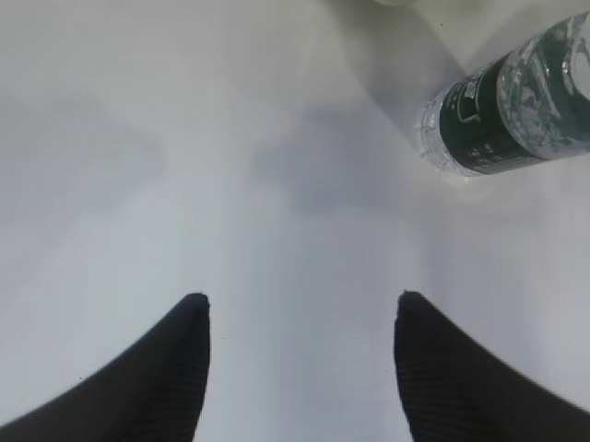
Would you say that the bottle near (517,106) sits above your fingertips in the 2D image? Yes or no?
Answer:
yes
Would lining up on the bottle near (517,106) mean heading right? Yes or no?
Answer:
yes
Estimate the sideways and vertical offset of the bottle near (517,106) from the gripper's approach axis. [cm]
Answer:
9.0 cm to the right and 4.3 cm up
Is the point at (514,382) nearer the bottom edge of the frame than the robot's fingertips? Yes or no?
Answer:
yes
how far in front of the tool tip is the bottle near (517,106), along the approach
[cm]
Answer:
9.3 cm
